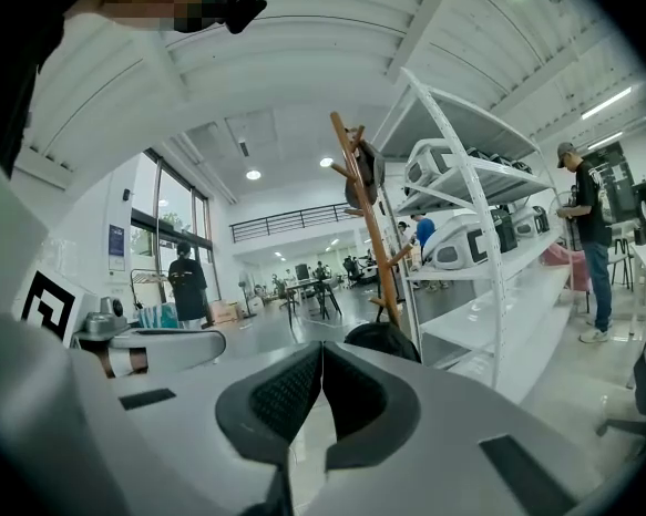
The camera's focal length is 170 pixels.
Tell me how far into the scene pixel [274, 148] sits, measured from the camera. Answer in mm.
4264 mm
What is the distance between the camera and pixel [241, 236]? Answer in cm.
571.5 cm
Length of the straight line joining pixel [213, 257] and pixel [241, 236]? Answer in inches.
48.8 in
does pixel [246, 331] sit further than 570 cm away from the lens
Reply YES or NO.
NO
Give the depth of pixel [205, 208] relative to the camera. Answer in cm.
518.8 cm
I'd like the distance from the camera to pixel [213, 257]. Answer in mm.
5210 mm
